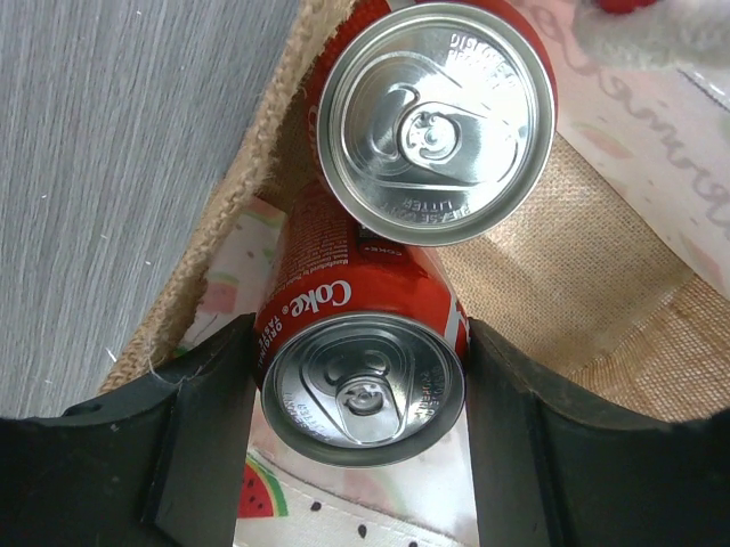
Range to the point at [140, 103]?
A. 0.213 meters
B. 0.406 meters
A.
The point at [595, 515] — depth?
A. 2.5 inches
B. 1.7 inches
A.
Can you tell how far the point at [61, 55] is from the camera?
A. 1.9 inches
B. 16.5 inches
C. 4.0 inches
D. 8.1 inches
D.
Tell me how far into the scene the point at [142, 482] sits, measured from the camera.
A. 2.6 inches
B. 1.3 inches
A.
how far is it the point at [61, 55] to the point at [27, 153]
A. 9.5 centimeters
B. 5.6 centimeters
B.
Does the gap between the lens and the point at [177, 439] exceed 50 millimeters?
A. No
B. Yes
B.
